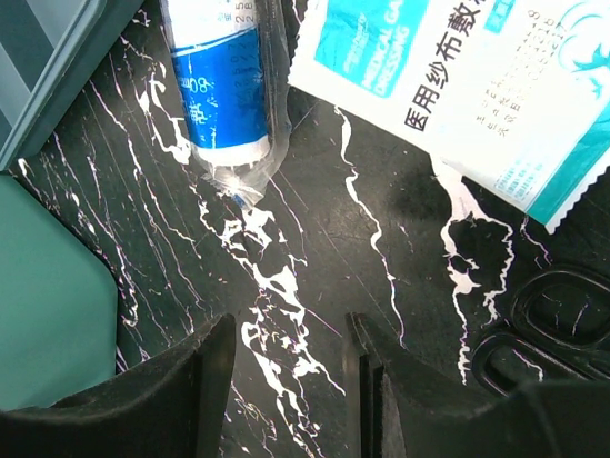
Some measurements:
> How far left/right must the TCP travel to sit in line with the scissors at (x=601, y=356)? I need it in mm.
For the scissors at (x=601, y=356): 99 millimeters to the right.
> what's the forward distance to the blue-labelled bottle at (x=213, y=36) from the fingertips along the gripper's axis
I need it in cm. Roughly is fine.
6 centimeters ahead.
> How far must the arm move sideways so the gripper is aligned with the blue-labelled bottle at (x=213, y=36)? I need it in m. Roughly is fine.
Roughly 0.02 meters to the left.
